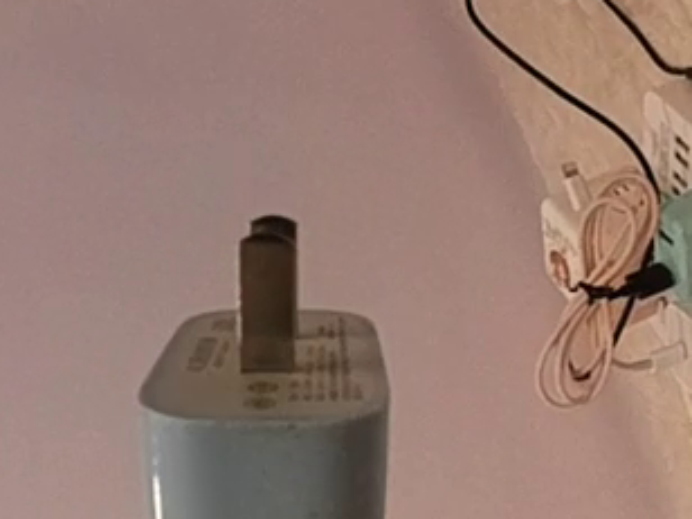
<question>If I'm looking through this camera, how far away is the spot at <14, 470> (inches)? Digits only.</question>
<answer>25.8</answer>
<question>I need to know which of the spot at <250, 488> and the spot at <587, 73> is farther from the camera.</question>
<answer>spot at <587, 73></answer>
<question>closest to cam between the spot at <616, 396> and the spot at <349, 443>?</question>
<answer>spot at <349, 443></answer>
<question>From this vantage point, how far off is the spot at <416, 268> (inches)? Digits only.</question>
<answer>27.5</answer>
